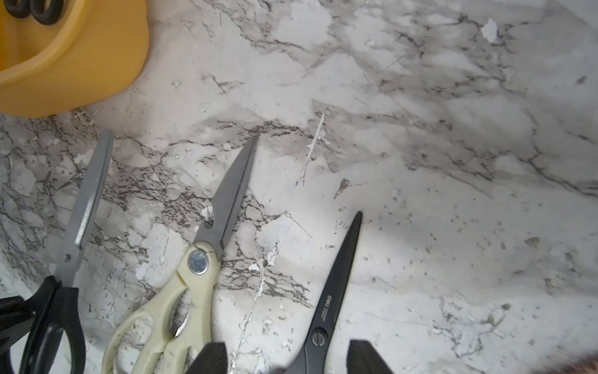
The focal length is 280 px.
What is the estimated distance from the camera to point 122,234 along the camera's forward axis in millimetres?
193

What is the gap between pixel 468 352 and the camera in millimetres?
155

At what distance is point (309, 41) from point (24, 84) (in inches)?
6.85

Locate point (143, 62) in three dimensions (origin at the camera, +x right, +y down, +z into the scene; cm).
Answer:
(-11.4, -8.4, 19.9)

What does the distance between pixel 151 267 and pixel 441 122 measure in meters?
0.206

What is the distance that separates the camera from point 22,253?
20.5 cm

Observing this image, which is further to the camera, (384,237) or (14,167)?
(14,167)

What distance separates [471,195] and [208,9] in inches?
8.06

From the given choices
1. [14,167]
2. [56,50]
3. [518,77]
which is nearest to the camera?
[56,50]

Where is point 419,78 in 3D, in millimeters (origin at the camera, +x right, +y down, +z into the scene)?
(70, -59, 174)

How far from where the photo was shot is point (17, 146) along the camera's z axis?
21.6 centimetres

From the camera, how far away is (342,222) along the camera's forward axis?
171mm

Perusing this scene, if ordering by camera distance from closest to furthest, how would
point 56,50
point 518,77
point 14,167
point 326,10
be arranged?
1. point 56,50
2. point 518,77
3. point 326,10
4. point 14,167

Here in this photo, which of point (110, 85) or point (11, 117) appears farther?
point (11, 117)

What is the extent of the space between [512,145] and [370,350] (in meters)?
0.138

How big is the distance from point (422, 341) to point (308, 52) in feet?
0.576

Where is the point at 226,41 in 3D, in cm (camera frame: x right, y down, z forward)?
(-5.1, -9.4, 19.6)

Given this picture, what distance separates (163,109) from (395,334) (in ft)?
0.674

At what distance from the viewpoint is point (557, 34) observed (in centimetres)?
16.6

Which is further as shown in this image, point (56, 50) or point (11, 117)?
point (11, 117)

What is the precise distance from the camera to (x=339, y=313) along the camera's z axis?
0.163m

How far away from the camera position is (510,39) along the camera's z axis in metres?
0.169

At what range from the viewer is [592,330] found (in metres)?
0.148
